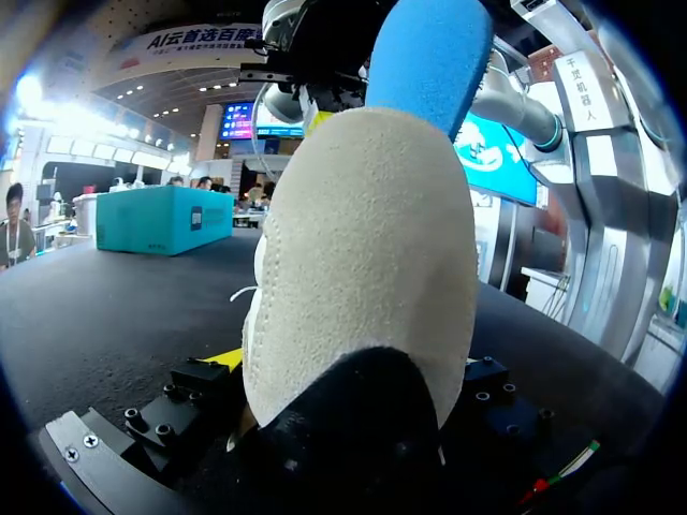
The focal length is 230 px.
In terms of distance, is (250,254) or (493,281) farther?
(493,281)

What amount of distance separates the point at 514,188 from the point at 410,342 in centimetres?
193.1

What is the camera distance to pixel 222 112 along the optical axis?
514.6 centimetres

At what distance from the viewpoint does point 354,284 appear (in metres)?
0.052

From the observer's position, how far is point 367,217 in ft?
0.176

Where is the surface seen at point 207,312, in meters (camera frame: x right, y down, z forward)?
(-0.128, 0.048, 0.188)

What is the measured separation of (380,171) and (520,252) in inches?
84.12

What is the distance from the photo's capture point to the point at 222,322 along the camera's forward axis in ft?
0.581

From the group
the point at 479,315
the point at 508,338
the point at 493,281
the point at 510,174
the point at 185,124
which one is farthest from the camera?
the point at 185,124

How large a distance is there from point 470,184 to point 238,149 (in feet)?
21.701

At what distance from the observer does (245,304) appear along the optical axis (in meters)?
0.222

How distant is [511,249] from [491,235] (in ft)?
1.148

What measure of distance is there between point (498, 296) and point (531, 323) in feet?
0.378

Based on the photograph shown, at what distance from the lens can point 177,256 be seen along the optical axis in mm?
360

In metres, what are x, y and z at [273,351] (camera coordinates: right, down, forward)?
(-0.018, 0.023, 0.054)

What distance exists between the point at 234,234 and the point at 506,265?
1988 mm

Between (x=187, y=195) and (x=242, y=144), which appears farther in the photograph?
(x=242, y=144)

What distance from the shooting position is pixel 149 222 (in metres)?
0.334

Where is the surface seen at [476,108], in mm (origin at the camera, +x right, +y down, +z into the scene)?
(281, -322, 331)

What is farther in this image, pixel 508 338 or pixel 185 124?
pixel 185 124

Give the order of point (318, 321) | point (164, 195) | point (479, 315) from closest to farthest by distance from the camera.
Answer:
point (318, 321) < point (479, 315) < point (164, 195)

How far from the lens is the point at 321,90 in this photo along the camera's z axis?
0.144 meters

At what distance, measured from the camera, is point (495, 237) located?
66.45 inches
